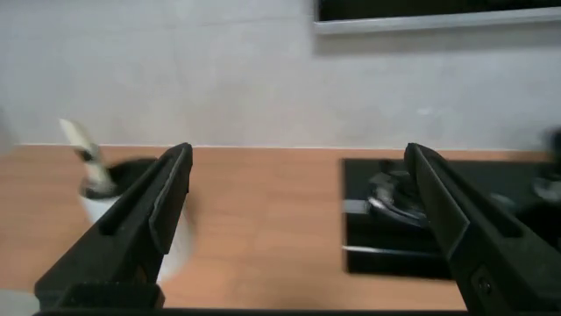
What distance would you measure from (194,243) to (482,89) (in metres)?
0.881

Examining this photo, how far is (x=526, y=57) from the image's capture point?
75.5 centimetres

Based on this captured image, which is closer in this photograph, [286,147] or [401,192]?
[401,192]

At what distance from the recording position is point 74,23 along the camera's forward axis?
895 mm

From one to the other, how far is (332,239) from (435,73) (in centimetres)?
55.9

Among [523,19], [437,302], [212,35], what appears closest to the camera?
[437,302]

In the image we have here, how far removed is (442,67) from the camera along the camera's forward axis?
797 mm

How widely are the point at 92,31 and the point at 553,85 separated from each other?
1.364 m

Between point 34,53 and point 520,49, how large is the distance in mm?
1493

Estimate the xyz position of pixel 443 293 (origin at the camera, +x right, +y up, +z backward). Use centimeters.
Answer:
(29.3, -24.3, -50.4)

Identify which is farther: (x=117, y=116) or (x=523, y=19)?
(x=117, y=116)

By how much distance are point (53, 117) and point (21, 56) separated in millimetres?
226

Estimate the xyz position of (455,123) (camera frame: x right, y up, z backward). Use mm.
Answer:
(542, 103, -873)

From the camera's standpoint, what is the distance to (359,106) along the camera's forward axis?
2.916ft

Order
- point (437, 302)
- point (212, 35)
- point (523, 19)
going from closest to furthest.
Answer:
point (437, 302) < point (523, 19) < point (212, 35)

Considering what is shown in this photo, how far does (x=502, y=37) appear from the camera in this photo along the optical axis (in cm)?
73.8

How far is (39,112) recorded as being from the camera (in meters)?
1.108

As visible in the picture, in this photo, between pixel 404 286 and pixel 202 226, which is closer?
pixel 404 286

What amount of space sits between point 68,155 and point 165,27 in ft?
2.071

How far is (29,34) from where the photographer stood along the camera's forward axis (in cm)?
94.2

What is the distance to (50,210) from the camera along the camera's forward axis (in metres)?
0.793

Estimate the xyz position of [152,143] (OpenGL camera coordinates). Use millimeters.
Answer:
(-480, 51, -1089)

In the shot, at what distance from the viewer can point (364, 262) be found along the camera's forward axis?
0.567 m
